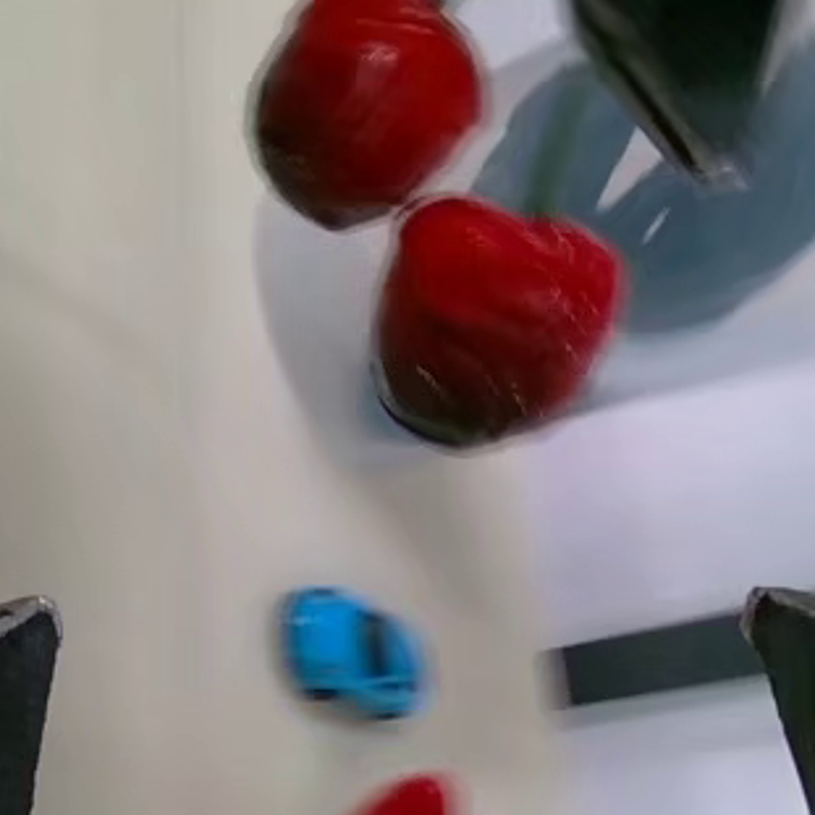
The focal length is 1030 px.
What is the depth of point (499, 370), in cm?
12.3
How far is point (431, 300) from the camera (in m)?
0.124
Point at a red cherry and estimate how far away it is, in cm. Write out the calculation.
Location: (370, 95)
Opposite edges: (281, 193), (439, 8)
Span in the image = sqrt((439 - 281)^2 + (193 - 8)^2) = 243 px
Actual span ≈ 3.0 cm
Depth = focal length * actual span / span in the image = 1030 * 3.0 / 243 = 12.7 cm
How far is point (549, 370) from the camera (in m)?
0.122
